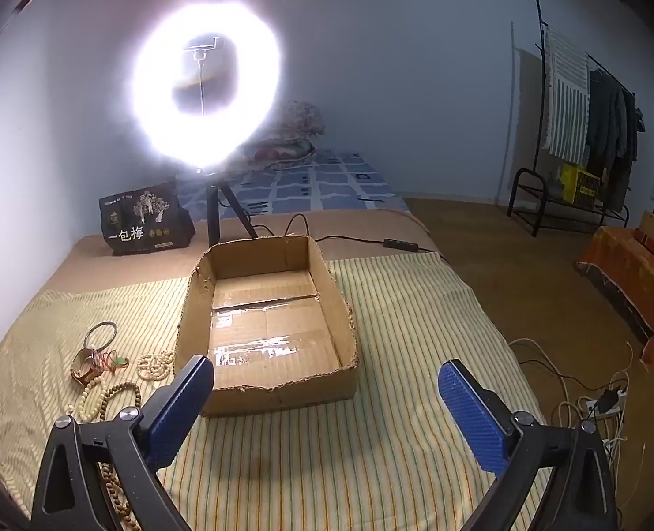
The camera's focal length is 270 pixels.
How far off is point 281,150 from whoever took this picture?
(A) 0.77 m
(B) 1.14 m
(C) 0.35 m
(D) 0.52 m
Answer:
(B)
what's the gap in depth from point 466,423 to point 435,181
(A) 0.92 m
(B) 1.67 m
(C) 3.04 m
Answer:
(B)
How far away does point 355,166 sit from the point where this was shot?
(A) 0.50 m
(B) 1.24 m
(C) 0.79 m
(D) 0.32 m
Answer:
(B)
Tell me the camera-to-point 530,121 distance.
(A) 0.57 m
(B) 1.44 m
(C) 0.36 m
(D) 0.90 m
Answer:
(B)
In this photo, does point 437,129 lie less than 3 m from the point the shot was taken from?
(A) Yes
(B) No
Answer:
(A)
